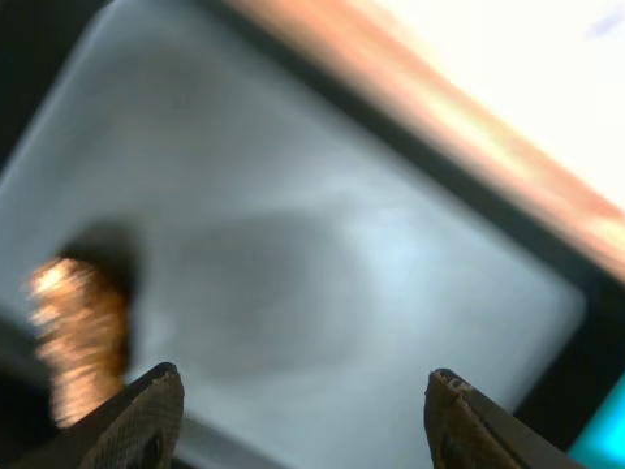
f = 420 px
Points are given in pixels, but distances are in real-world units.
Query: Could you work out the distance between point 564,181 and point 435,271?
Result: 7.3 cm.
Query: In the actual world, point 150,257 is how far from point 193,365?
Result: 5.2 cm.
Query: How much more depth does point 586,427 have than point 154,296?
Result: 3.0 cm.
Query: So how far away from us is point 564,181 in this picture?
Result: 19.7 cm.
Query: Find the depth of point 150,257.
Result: 18.0 cm.
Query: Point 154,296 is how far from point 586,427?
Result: 22.1 cm.
